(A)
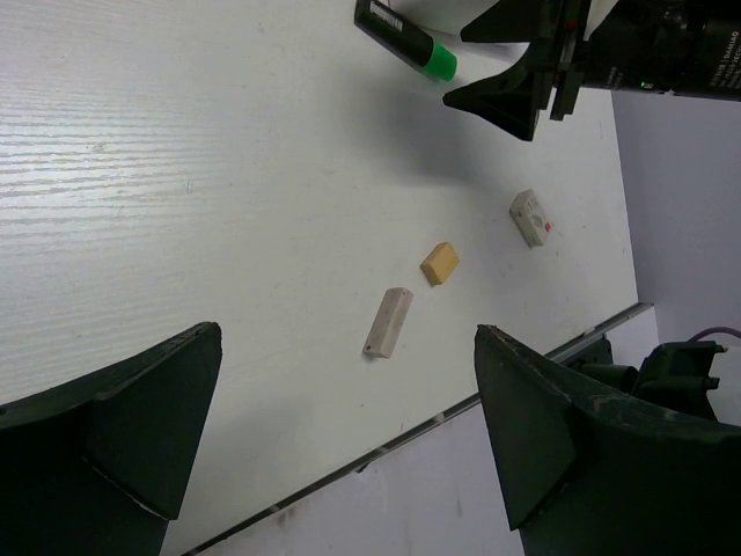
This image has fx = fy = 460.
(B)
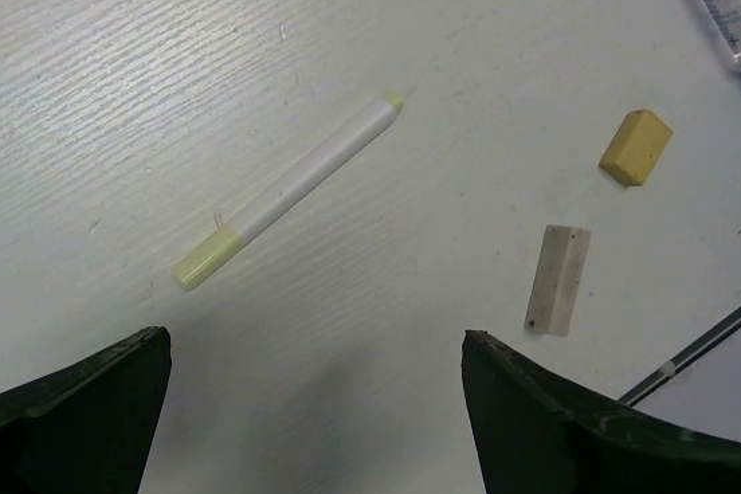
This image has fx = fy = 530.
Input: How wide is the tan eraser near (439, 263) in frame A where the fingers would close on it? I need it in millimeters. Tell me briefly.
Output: 25mm
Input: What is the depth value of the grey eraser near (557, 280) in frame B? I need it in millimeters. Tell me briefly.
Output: I'd estimate 257mm.
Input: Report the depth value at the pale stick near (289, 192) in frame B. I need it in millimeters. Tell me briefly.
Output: Approximately 228mm.
